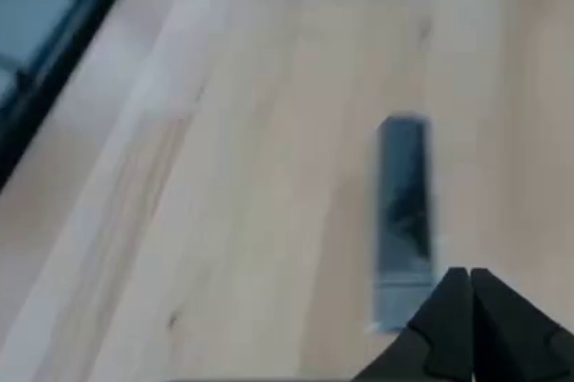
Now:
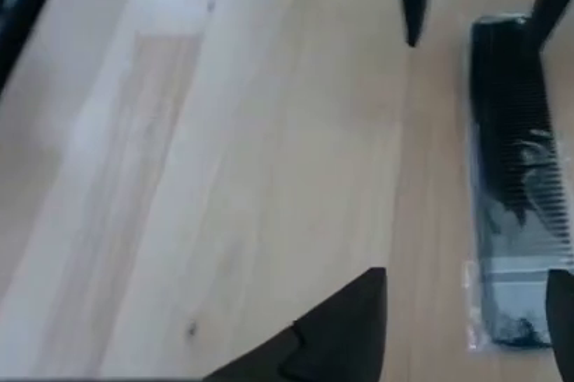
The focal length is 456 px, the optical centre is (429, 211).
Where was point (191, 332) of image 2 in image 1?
[171, 322]
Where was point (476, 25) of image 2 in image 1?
[389, 120]
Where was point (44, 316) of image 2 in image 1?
[58, 312]
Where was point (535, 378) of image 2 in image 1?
hidden
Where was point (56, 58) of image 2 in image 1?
[75, 124]
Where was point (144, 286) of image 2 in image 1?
[138, 291]
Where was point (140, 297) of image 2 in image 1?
[135, 299]
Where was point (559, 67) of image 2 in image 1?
[439, 155]
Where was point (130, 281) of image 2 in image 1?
[128, 288]
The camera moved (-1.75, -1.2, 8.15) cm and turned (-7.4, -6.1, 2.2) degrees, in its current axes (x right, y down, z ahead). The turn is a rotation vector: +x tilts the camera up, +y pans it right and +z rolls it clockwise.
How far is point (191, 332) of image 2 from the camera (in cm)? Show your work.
Same point in image 1: (171, 322)
Lens distortion: small
With the camera's turn undone = (171, 322) rotated by (7.4, 6.1, -2.2) degrees = (240, 265)
Disparity in y = 265 - 332 = -67 px
Pixels from centre = 265 - 211 = 54 px
Depth = (focal length * move down - pixels from centre * move ahead) / disparity = (456 * (-1.2) - 54 * 8.15) / (-67) = (-547.2 - 440.1) / (-67) = -987.3 / (-67) = 14.7 cm
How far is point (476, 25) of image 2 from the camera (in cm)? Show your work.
Same point in image 1: (389, 120)
Lens distortion: small
With the camera's turn undone = (389, 120) rotated by (7.4, 6.1, -2.2) degrees = (432, 58)
Disparity in x = 432 - 476 = -44 px
Pixels from centre = 432 - 429 = 3 px
Depth = (focal length * move right - pixels from centre * move ahead) / disparity = (456 * (-1.75) - 3 * 8.15) / (-44) = (-798 - 24.45) / (-44) = -822.45 / (-44) = 18.7 cm
